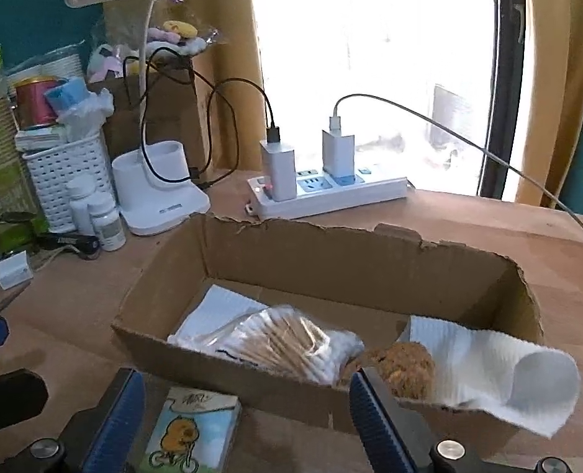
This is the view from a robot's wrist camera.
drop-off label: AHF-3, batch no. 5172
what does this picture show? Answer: A gripper's view of a wooden table with an open cardboard box of items, a small cartoon-print pack in front and chargers on a power strip behind.
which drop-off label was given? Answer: AHF-3
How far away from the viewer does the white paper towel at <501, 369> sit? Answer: 17.6 centimetres
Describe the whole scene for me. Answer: An open cardboard box sits on a wooden table, holding a plastic-wrapped item, a brown crumpled-looking lump and white paper or cloth. A small pack with a cartoon print lies in front of it near the dark gripper fingers. Behind are a white power strip with two chargers, a white stand, small white bottles and a basket of odds and ends by a bright window.
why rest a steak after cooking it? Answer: Resting lets the juices settle so less runs out when you cut it.
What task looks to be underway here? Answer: It looks like the gripper is picking or placing items around the cardboard box, possibly the cartoon-print pack.
